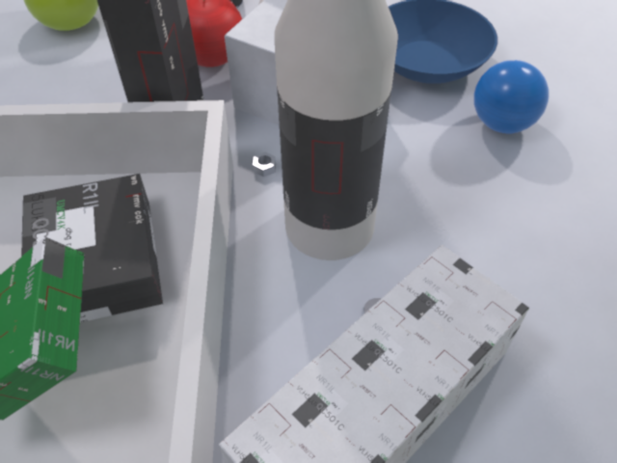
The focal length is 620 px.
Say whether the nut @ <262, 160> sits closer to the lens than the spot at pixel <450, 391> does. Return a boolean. False
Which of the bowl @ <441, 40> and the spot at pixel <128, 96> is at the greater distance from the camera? The bowl @ <441, 40>.
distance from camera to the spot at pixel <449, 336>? About 386 millimetres.
